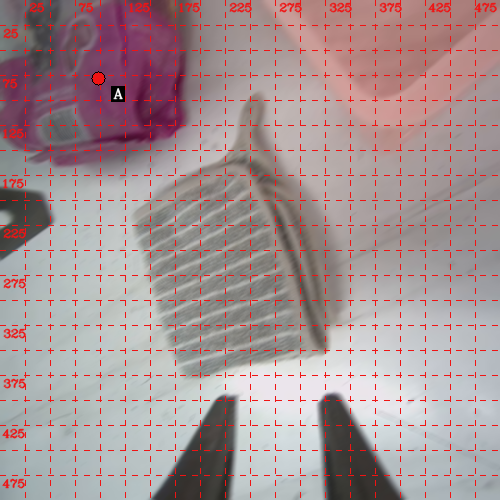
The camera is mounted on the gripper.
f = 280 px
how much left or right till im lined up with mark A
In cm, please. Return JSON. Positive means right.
{"right_cm": -11.4}
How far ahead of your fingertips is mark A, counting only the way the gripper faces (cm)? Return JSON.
{"result_cm": 13.3}
